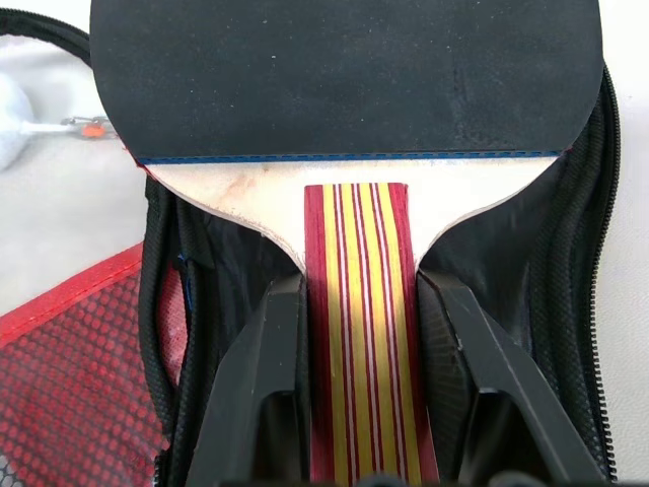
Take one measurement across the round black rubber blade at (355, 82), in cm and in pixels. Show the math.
True size ≈ 13.2 cm
Endpoints: (96, 82), (599, 82)
Size in pixels = 599 - 96 = 503 px
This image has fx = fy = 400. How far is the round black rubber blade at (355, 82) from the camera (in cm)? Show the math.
Distance = focal length × true size / size in pixels = 400 × 13.2 / 503 = 10.5 cm
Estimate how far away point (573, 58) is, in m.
0.11
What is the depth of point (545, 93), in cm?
10.6
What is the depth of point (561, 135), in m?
0.10
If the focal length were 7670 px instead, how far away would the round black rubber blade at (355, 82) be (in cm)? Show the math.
Distance = focal length × true size / size in pixels = 7670 × 13.2 / 503 = 201.3 cm
